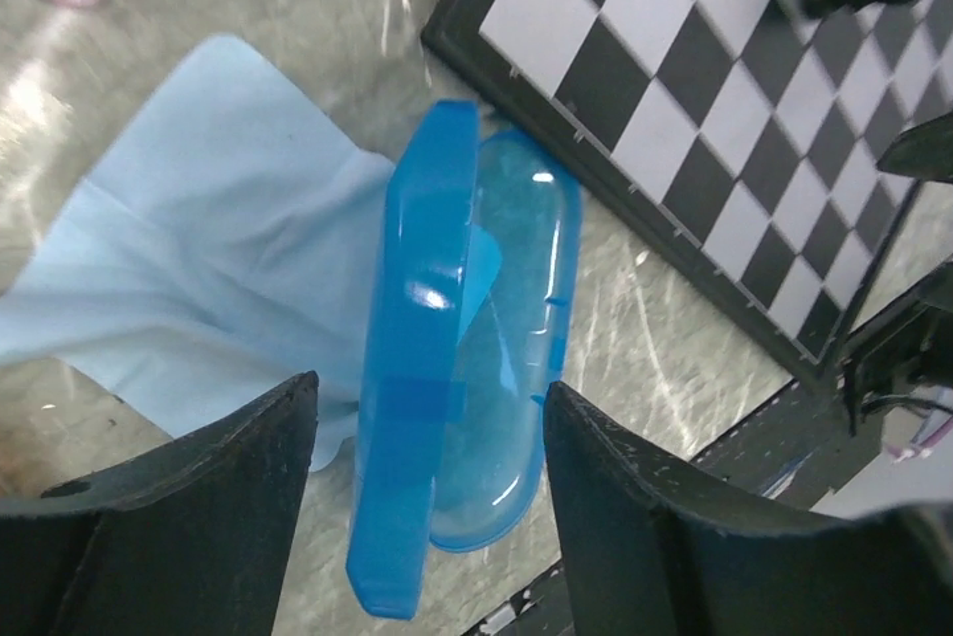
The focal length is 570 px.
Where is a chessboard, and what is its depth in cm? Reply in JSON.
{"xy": [720, 111], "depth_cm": 24.3}
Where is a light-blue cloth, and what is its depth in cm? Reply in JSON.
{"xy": [191, 290], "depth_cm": 17.3}
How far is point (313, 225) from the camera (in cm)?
18.8
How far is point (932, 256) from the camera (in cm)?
42.8
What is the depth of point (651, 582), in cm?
7.0
